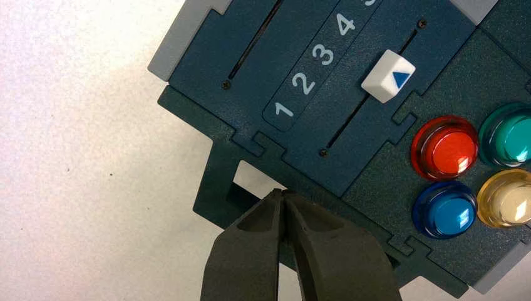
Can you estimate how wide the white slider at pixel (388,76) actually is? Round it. 2 centimetres.
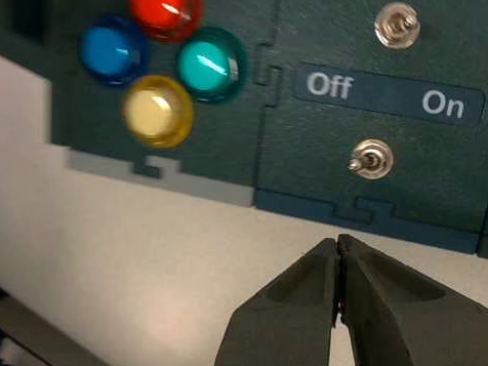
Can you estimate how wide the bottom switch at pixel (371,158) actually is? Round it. 2 centimetres.
